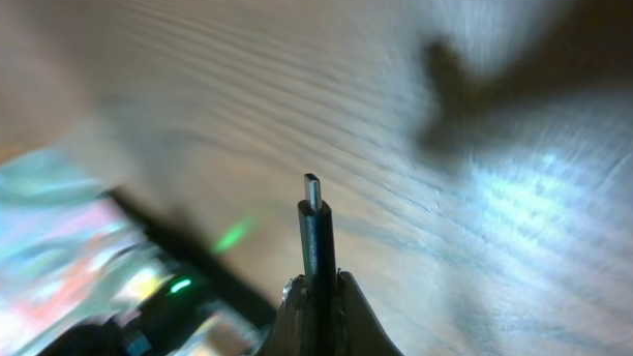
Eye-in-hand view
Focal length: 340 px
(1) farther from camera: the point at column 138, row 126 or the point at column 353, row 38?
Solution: point at column 138, row 126
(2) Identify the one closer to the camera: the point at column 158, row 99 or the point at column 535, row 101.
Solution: point at column 535, row 101
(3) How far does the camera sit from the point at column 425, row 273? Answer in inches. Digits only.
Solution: 5.4
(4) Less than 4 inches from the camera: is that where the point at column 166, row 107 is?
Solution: Nope.
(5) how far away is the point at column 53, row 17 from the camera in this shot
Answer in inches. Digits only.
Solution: 8.2
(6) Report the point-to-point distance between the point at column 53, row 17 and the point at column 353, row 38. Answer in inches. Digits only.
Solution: 8.7
